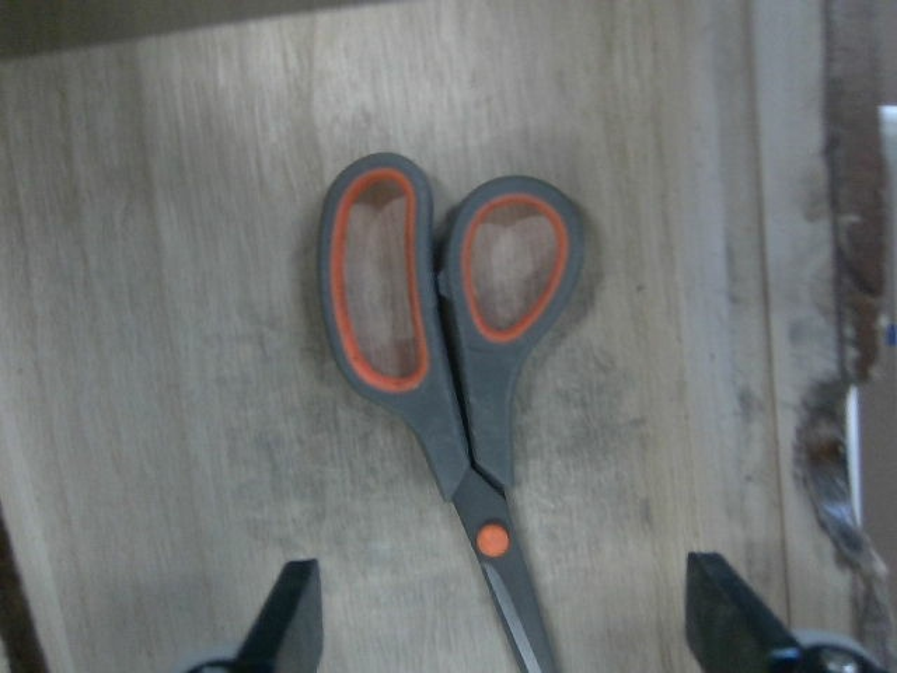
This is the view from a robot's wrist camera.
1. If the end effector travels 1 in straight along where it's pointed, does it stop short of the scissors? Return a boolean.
True
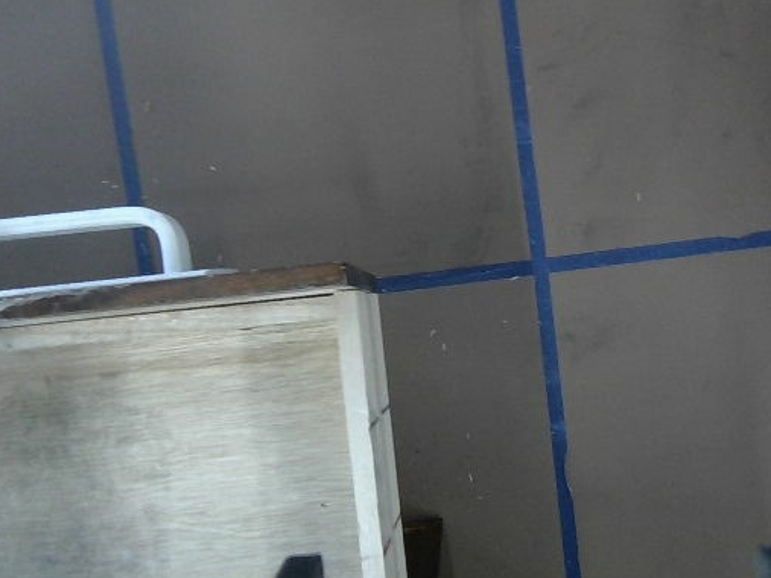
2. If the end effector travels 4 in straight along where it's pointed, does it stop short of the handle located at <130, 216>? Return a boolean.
True
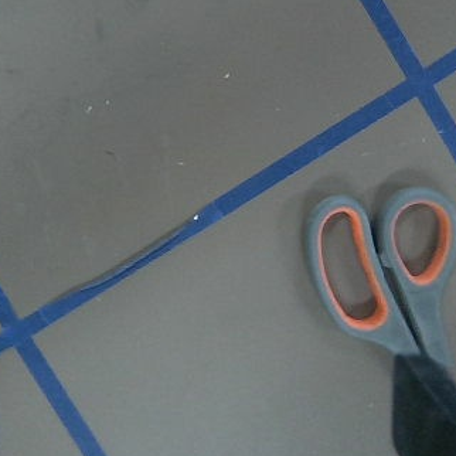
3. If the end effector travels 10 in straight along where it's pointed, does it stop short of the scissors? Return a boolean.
False
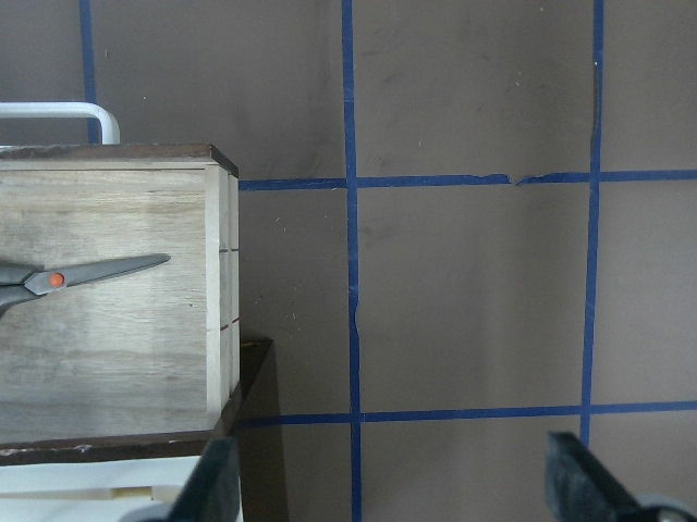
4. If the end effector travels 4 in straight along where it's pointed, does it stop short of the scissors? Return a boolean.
True
